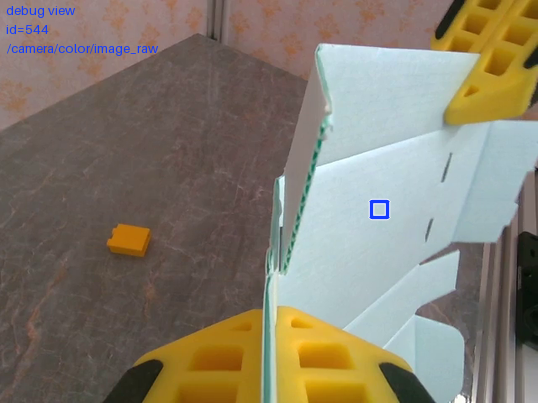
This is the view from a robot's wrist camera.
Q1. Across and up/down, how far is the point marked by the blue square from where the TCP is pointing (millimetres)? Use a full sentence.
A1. Lining the jaws up with the point marked by the blue square requires a translation of 52 mm to the right and 1 mm up.

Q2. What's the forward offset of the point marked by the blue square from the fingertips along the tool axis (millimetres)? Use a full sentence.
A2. For the fingertips to be even with the point marked by the blue square, the arm must advance 70 mm.

